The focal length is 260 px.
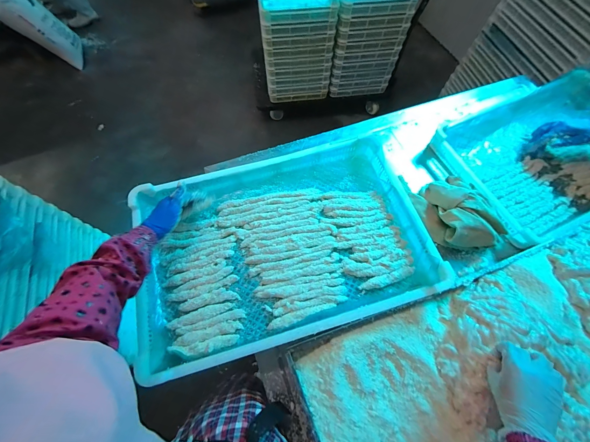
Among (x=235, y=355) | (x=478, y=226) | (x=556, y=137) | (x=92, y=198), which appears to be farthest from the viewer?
(x=92, y=198)

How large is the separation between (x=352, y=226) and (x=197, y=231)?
0.34 meters

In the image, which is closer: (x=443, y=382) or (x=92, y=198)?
(x=443, y=382)

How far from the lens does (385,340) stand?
19.18 inches

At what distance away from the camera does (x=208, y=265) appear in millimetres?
533

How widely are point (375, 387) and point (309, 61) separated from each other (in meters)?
1.64

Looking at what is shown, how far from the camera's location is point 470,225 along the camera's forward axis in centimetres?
56.3

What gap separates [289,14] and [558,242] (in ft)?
4.70

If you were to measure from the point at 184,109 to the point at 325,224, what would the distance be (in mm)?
1934

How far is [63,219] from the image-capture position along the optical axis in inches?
37.93

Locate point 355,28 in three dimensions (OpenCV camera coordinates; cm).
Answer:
(32.8, -105.0, 139.4)

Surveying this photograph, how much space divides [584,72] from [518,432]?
1.12 meters

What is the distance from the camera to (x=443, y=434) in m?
0.43

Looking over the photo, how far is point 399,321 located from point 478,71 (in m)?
1.79

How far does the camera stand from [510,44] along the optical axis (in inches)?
54.49

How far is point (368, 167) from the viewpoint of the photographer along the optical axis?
645mm

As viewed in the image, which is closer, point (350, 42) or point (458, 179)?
point (458, 179)

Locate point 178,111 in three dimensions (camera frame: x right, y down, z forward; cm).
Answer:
(-90.6, -85.9, 199.4)

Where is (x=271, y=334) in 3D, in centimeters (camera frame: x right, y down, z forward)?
(-4.3, 20.7, 46.5)

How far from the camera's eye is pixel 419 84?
1998 millimetres

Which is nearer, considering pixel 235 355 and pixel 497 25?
pixel 235 355

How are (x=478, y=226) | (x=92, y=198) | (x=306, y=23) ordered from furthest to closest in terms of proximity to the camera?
(x=92, y=198) > (x=306, y=23) > (x=478, y=226)

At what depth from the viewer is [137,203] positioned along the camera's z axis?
553 mm
